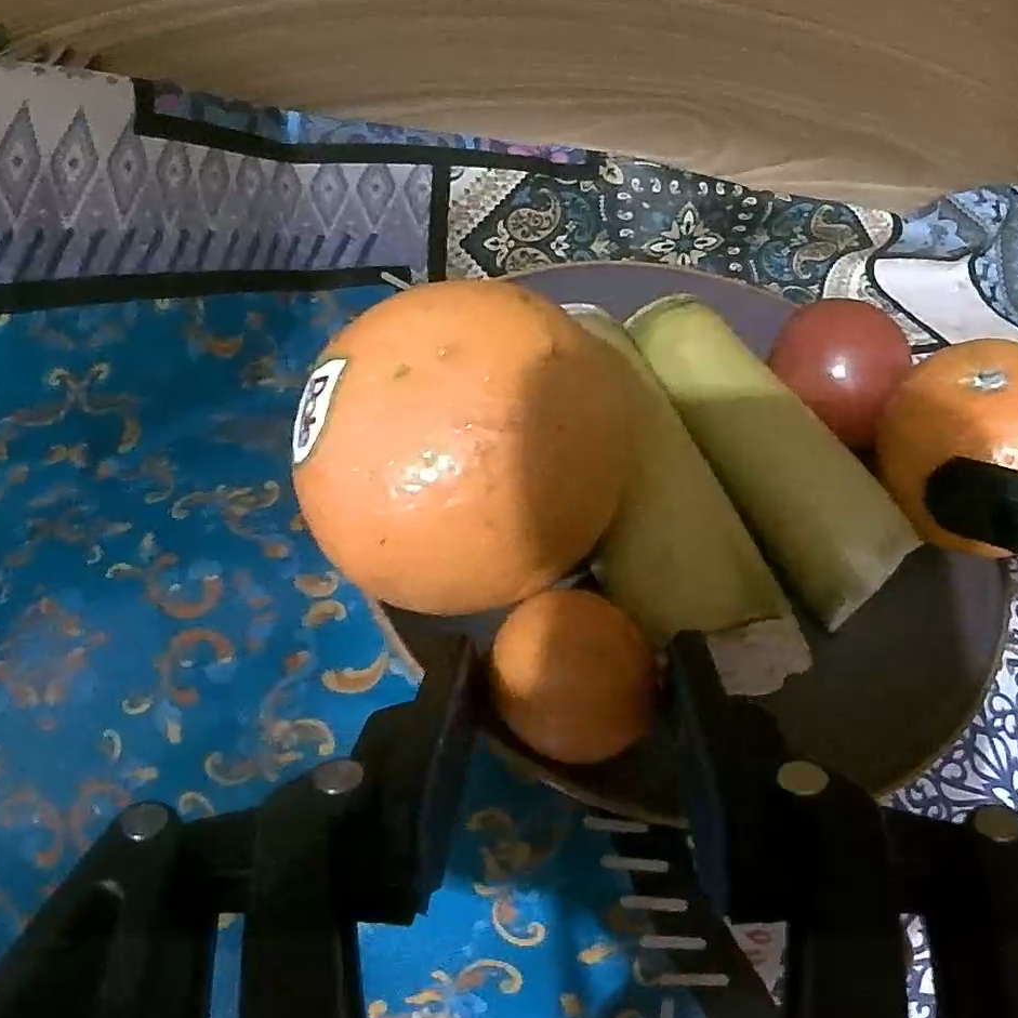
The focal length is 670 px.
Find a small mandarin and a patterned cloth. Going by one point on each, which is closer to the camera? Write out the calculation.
Small mandarin: at (570, 688), depth ≈ 10.7 cm
Patterned cloth: at (35, 542), depth ≈ 13.8 cm
Comparison: 10.7 < 13.8
Closer: small mandarin
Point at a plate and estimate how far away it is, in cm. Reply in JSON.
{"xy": [933, 683], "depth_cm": 14.9}
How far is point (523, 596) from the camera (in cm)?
12.4
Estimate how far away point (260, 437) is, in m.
0.181
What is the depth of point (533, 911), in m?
0.115
